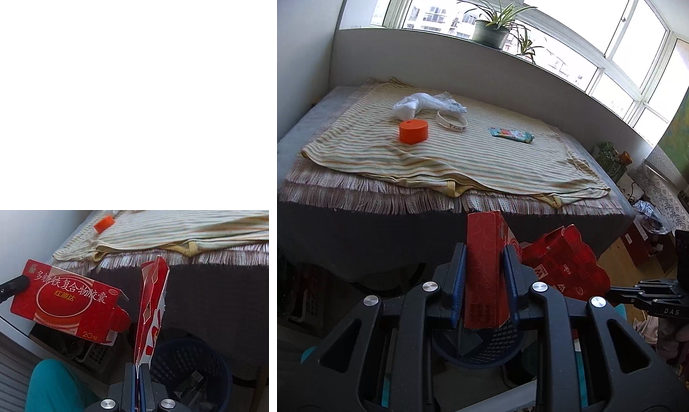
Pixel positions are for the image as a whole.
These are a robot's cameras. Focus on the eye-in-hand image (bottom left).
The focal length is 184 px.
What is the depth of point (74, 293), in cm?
22.2
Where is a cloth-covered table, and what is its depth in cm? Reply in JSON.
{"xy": [264, 285], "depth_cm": 16.7}
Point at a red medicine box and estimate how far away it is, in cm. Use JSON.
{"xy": [69, 303], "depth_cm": 22.1}
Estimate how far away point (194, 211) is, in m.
0.247
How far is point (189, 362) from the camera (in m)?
0.536
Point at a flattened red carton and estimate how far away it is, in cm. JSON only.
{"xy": [152, 315], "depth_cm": 13.3}
